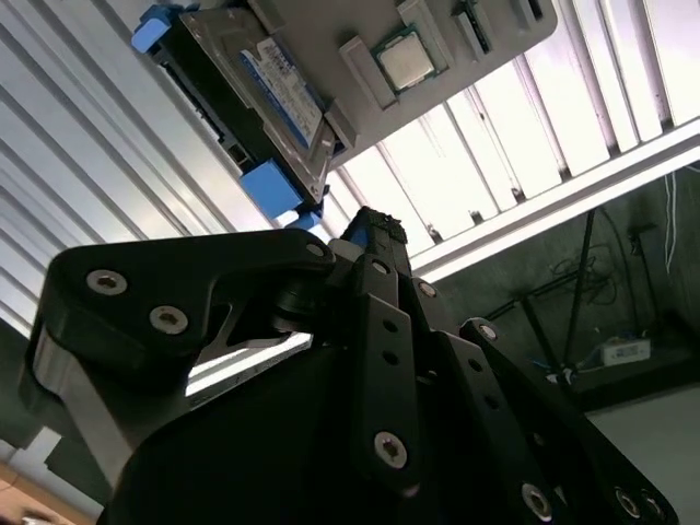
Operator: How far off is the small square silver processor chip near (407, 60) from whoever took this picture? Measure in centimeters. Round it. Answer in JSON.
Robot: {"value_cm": 31}
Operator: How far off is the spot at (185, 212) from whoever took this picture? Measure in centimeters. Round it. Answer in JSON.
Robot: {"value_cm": 40}
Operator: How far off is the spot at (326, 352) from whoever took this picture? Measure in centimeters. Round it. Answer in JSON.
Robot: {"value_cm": 9}
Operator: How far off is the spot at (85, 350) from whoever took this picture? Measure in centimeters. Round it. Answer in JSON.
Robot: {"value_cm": 7}
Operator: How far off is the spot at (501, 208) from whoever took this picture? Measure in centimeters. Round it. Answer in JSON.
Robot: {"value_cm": 38}
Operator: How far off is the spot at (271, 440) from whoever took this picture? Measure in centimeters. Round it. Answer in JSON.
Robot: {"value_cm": 6}
